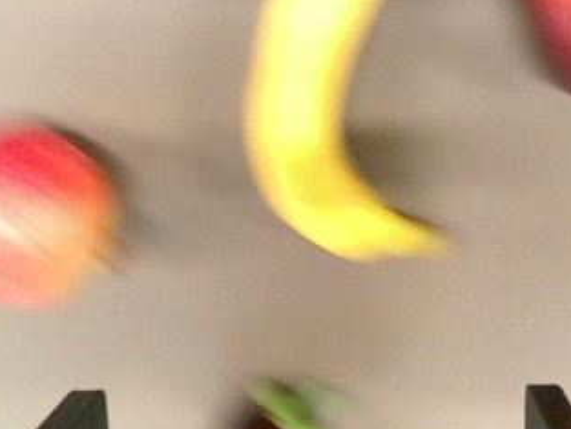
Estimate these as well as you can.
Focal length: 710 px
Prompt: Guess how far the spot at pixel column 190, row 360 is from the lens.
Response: About 42.3 cm

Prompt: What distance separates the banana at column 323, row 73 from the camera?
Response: About 28.9 cm

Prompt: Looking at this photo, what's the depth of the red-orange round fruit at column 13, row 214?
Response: About 30.9 cm

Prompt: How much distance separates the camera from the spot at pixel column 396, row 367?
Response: About 41.1 cm

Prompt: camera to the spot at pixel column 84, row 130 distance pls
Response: About 35.5 cm

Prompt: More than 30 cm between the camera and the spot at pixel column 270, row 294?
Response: Yes

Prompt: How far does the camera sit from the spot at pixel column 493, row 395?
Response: About 41.5 cm

